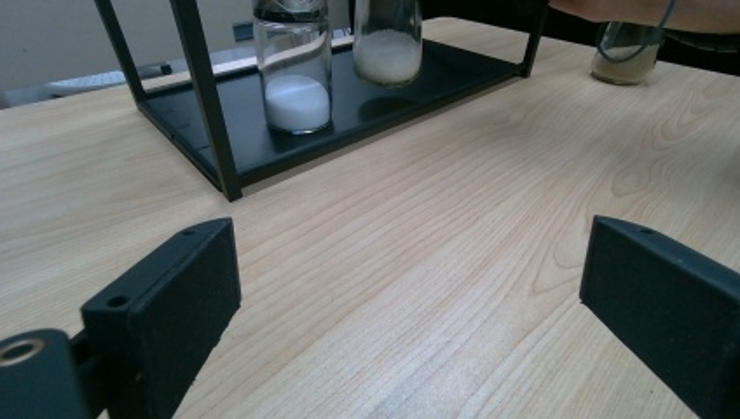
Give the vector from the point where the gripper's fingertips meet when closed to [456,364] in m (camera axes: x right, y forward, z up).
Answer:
(0.028, 0.050, -0.059)

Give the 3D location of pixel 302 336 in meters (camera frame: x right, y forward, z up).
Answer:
(-0.031, 0.174, -0.058)

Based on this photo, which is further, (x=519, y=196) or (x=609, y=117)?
(x=609, y=117)

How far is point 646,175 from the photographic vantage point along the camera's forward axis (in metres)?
0.293

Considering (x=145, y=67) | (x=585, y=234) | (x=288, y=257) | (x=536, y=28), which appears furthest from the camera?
(x=145, y=67)

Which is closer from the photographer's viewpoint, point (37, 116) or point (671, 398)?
point (671, 398)

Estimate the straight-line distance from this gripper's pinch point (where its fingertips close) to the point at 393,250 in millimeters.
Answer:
108

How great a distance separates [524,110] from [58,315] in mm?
404

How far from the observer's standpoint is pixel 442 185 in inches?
10.83

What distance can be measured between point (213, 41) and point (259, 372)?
164.2 cm

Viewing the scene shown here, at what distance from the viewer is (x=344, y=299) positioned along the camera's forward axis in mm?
191

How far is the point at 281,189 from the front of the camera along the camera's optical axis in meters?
0.267

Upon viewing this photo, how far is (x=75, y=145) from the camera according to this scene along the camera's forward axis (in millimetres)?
312

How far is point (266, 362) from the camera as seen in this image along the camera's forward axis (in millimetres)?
163

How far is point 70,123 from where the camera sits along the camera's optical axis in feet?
1.141

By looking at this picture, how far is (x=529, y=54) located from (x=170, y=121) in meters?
0.404

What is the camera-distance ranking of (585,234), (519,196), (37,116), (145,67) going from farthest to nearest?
(145,67)
(37,116)
(519,196)
(585,234)

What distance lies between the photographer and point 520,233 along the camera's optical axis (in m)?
0.234

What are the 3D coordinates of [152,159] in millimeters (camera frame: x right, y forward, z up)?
(-171, 297, 40)

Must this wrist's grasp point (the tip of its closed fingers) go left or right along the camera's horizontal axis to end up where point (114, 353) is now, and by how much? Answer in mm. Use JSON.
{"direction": "left", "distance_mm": 50}

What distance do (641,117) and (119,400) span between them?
468 mm

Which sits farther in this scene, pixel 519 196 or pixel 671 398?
pixel 519 196

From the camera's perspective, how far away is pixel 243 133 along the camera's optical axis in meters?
0.312

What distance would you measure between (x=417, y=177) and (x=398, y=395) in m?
0.166

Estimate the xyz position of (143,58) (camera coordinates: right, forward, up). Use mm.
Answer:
(-837, 1392, 562)

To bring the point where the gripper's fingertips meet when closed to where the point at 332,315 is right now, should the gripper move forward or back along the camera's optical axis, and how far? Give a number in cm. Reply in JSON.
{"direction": "forward", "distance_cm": 7.0}

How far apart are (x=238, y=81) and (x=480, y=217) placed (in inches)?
12.07
